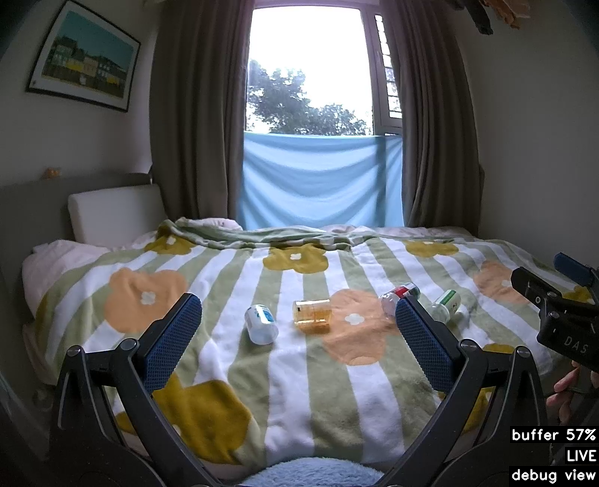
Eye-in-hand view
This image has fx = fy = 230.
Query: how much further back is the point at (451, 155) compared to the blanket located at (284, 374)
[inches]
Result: 32.1 inches
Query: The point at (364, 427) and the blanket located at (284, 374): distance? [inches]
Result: 6.9 inches
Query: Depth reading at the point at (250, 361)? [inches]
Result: 15.0 inches
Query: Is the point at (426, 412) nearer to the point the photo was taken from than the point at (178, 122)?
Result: Yes
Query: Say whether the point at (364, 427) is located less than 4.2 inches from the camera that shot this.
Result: No
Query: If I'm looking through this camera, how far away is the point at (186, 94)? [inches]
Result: 41.8 inches
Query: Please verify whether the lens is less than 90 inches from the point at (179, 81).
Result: Yes
